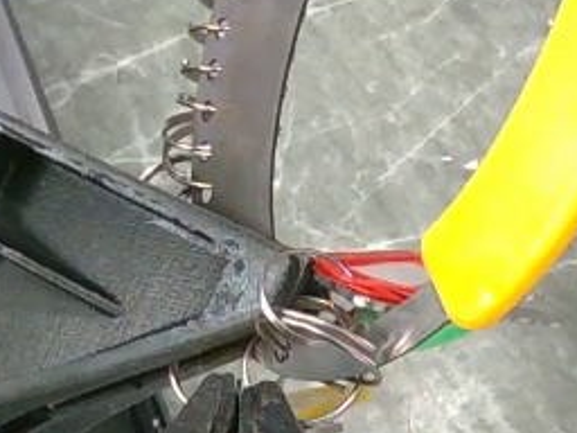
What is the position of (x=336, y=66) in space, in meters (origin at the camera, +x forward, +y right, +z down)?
(0.462, 0.025, -0.076)

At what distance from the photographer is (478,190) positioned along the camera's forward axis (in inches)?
4.89

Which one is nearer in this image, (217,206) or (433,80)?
(217,206)

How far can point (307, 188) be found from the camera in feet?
1.513

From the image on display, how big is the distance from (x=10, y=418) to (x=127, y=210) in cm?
4.9

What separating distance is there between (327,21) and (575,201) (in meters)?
0.368

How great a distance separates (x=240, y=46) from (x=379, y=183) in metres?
0.276

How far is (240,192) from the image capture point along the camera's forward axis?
0.167 metres

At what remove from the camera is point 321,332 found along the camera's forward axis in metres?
0.145

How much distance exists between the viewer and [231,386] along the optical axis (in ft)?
0.457

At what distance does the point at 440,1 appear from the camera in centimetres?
43.8

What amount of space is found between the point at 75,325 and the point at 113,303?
10mm

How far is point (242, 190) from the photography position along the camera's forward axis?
6.56 inches

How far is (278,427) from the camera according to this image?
0.379 ft

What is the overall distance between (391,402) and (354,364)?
287 millimetres

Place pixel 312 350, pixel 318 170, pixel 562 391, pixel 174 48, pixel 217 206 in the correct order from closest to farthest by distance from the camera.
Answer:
pixel 312 350 → pixel 217 206 → pixel 562 391 → pixel 318 170 → pixel 174 48

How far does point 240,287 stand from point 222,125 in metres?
0.036

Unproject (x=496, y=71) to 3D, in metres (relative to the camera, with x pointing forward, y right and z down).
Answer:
(0.418, 0.096, -0.067)

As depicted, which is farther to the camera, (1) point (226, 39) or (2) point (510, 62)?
(2) point (510, 62)

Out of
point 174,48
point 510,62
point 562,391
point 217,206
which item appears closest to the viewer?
point 217,206

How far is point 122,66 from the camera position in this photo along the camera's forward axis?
53.9cm

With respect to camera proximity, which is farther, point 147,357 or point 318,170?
point 318,170

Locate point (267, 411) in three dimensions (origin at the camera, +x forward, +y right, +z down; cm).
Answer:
(12.3, -0.3, 2.7)
